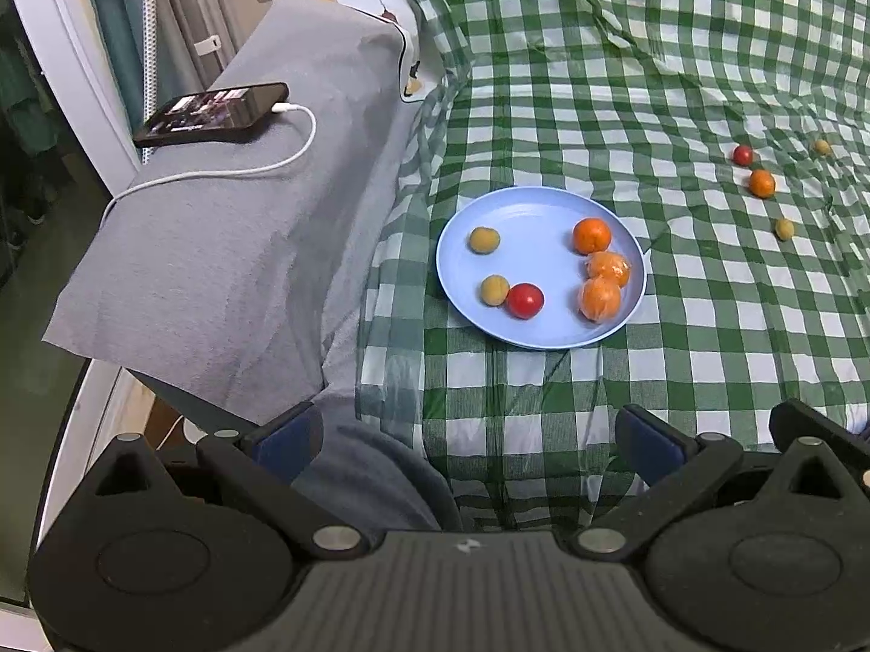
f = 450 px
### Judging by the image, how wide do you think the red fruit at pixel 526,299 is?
31 mm

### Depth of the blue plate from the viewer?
463 mm

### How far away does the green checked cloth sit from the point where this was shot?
596 mm

